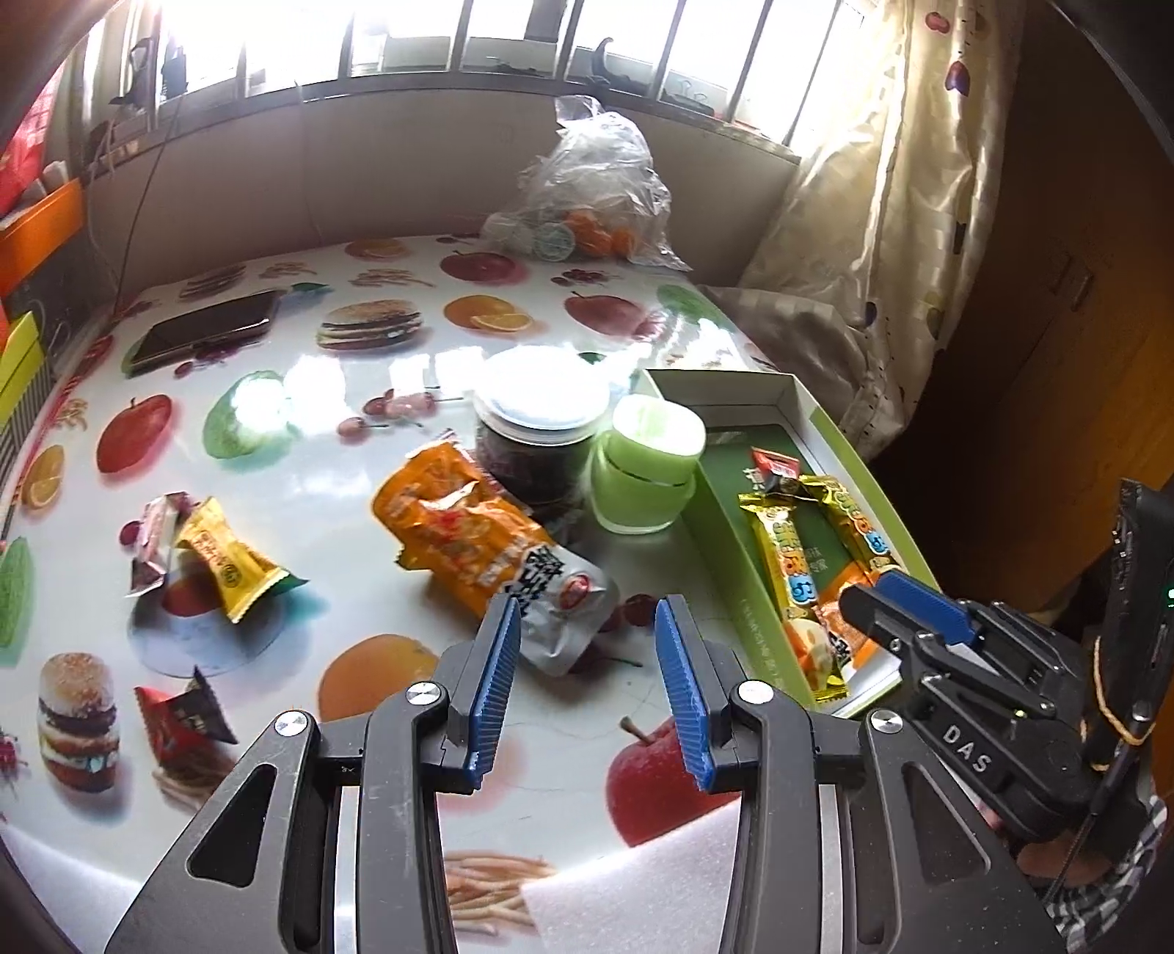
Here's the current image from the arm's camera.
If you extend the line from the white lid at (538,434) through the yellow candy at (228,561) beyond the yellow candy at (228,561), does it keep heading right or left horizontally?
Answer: Left.
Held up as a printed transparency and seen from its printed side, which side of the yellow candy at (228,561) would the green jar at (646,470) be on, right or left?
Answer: Right.
